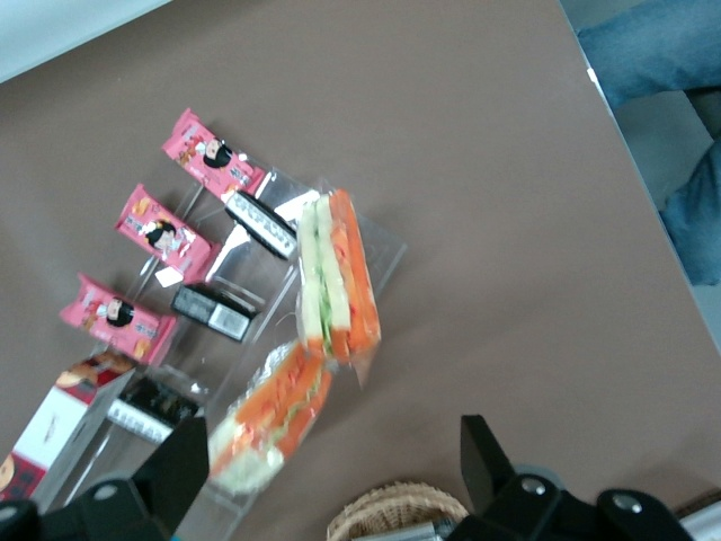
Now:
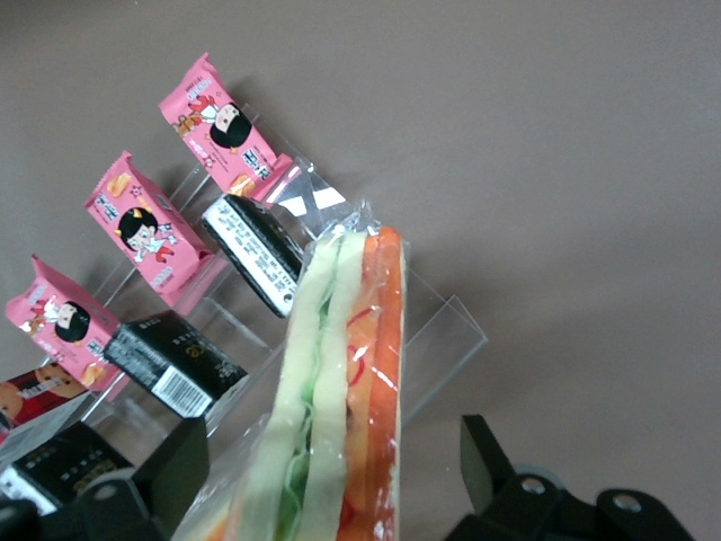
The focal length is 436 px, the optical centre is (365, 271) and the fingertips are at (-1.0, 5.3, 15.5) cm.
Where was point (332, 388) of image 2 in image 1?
[331, 265]
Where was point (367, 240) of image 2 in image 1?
[330, 198]
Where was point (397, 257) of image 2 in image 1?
[348, 203]
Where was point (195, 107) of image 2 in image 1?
[190, 145]
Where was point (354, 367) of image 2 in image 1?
[339, 255]
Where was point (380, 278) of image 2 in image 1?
[342, 214]
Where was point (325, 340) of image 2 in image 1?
[321, 246]
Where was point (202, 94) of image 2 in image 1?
[193, 135]
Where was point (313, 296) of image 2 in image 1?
[308, 229]
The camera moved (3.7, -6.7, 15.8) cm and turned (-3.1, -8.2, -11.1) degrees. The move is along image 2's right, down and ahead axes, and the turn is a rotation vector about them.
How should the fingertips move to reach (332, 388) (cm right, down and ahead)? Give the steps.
Match in image 1: (331, 265)
Lens distortion: small
With the camera's turn undone = (331, 265) rotated by (3.1, 8.2, 11.1) degrees = (397, 241)
Shift in y = 241 - 388 = -147 px
Pixels from centre = 241 - 271 = -30 px
Depth = (focal length × move down - pixels from centre × move ahead) / shift = (436 × (-6.7) - (-30) × 15.8) / (-147) = (-2921.2 - (-474)) / (-147) = -2447.2 / (-147) = 16.6 cm
Right of the camera = (x - centre x) × depth / focal length = (332 - 365) × 16.6 / 436 = -1.3 cm
Down from the camera = (y - centre y) × depth / focal length = (388 - 271) × 16.6 / 436 = 4.5 cm
From the fingertips = (right, down, depth) - fingertips = (-1.3, 4.5, 16.6) - (-1.0, 5.3, 15.5) = (-0.3, -0.8, 1.1) cm
Between the fingers? maybe
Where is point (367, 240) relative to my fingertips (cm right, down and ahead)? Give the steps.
Match in image 1: (330, 198)
Lens distortion: small
With the camera's turn undone = (330, 198) rotated by (3.1, 8.2, 11.1) degrees = (409, 174)
Shift in y = 174 - 240 = -66 px
Pixels from centre = 174 - 271 = -97 px
Depth = (focal length × move down - pixels from centre × move ahead) / shift = (436 × (-6.7) - (-97) × 15.8) / (-66) = (-2921.2 - (-1532.6)) / (-66) = -1388.6 / (-66) = 21.0 cm
Right of the camera = (x - centre x) × depth / focal length = (367 - 365) × 21.0 / 436 = 0.1 cm
Down from the camera = (y - centre y) × depth / focal length = (240 - 271) × 21.0 / 436 = -1.5 cm
From the fingertips = (right, down, depth) - fingertips = (0.1, -1.5, 21.0) - (-1.0, 5.3, 15.5) = (1.1, -6.8, 5.5) cm
Between the fingers? no
